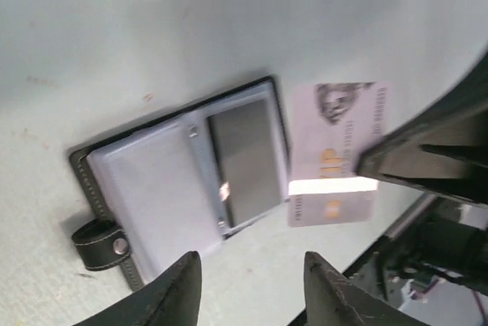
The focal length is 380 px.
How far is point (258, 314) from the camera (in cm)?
34.5
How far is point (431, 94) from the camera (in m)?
0.444
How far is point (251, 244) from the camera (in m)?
0.318
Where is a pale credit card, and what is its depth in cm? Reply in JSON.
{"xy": [337, 121], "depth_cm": 20.7}
